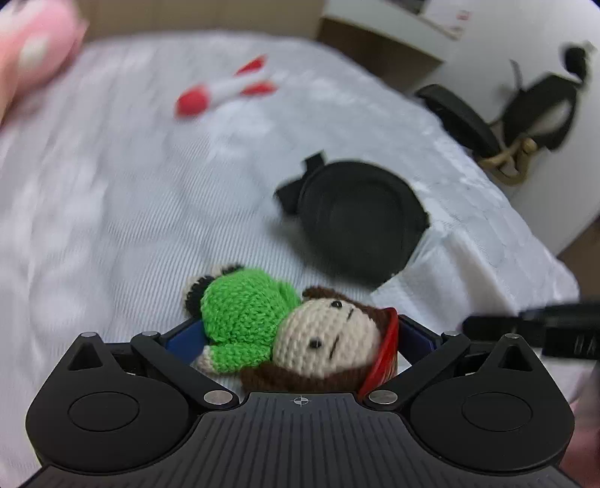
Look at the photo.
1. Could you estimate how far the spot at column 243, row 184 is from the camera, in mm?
approx. 244 mm
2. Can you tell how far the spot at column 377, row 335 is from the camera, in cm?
approx. 11.1 cm
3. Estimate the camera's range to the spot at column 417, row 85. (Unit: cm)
approx. 136.5 cm
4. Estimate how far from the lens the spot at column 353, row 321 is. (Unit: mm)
approx. 113 mm
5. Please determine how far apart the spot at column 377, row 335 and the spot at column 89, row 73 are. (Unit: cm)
approx. 58.1 cm
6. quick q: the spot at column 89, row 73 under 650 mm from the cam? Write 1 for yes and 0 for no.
1
